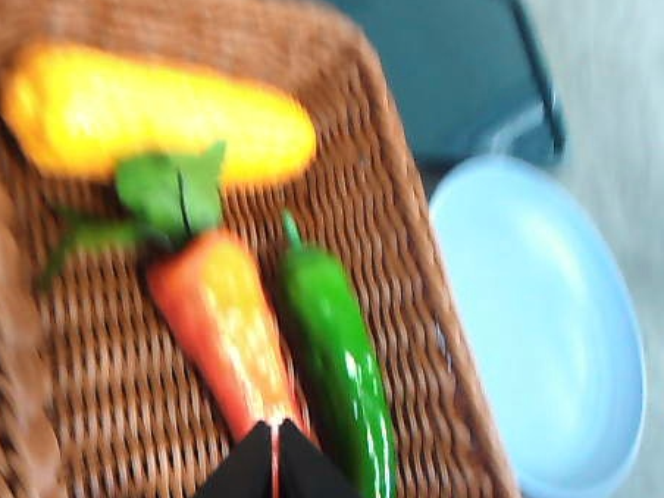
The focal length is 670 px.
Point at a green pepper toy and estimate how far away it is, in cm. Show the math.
Position in the image: (334, 350)
Opposite edges: (305, 377), (375, 355)
Span in pixels = sqrt((375 - 305)**2 + (377 - 355)**2) = 73 px
Physical span ~ 3.2 cm
Distance from the camera = focal length * physical span / span in pixels = 670 * 3.2 / 73 = 29.4 cm
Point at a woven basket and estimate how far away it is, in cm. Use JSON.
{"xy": [93, 422], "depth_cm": 23.9}
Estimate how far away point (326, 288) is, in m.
0.278
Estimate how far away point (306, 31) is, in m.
0.296
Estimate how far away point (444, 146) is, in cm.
42.1
